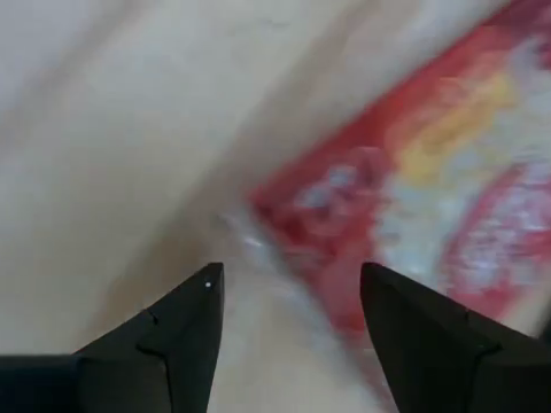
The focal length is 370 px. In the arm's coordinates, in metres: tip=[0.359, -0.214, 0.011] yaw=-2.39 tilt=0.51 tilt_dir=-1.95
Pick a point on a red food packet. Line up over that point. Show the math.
Red food packet: at (456, 185)
Spot straight below the gripper: (278, 269)
Gap right in the picture ≈ 0.071 m
Gap up in the picture ≈ 0.024 m
Picture right, in the arm's axes = (cos(yaw), sin(yaw)) = (cos(-2.39), sin(-2.39)) = (-0.731, -0.683)
Picture up, in the arm's axes = (-sin(yaw), cos(yaw)) = (0.683, -0.731)
Move = gap right × picture right + gap up × picture up = 0.071 × (-0.731, -0.683) + 0.024 × (0.683, -0.731) = (-0.036, -0.066) m
New position = tip + move = (0.359, -0.214) + (-0.036, -0.066) = (0.323, -0.280) m
Distance to move = √((-0.036)² + (-0.066)²) = 0.075 m
Lined up before moving (within 0.02 m)? 0.075 ≥ 0.02, so no
